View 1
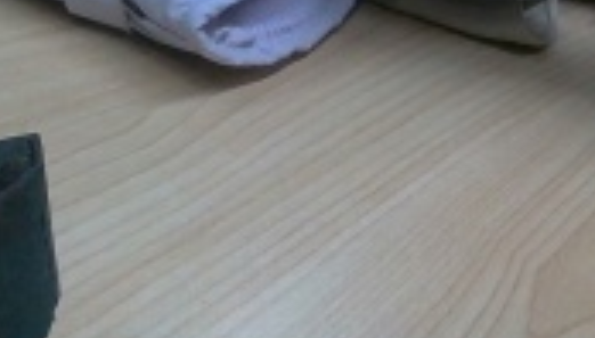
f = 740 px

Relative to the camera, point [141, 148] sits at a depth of 0.219 metres.
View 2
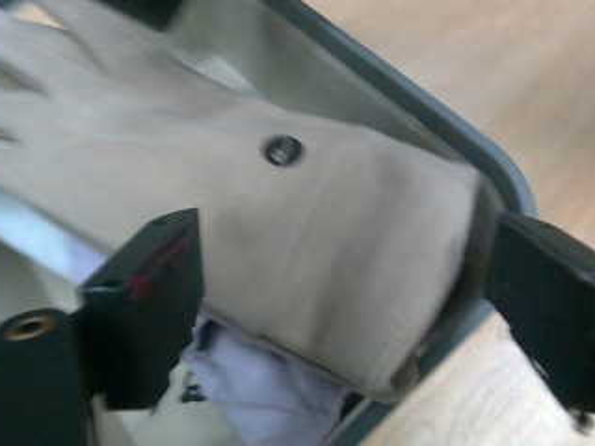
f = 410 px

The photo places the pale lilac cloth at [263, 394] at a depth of 0.134 metres.
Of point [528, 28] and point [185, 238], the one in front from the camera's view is point [185, 238].
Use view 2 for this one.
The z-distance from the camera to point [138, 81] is 0.169 metres.
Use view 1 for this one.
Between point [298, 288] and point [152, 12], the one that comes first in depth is point [298, 288].
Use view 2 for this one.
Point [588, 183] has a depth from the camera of 0.213 metres.
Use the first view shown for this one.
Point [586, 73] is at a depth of 0.282 metres.
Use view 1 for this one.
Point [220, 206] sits 0.201 metres from the camera.
